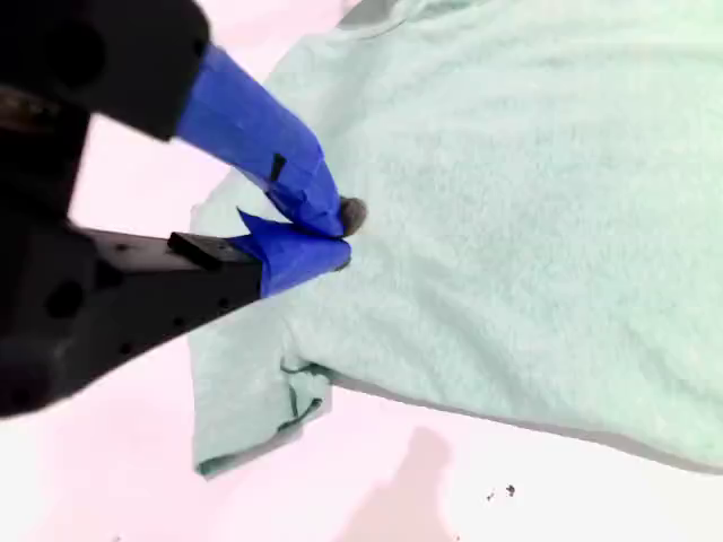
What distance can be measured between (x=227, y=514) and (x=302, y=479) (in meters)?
0.039

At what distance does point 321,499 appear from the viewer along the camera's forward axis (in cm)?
16.0

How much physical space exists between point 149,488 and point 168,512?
0.060 ft

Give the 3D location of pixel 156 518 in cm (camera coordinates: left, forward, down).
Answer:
(9.3, 19.6, 10.7)

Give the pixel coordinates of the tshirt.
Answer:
(508, 203)

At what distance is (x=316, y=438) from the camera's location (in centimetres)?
17.0

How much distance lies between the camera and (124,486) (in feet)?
0.699

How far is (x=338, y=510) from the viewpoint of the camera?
0.510 ft

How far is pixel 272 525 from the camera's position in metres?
0.165

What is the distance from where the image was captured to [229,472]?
185 mm

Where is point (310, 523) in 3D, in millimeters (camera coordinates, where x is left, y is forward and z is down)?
(20, 159, 88)

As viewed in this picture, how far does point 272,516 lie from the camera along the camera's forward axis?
167mm

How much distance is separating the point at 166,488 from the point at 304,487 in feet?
0.253

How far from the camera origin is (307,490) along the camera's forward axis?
0.164 m
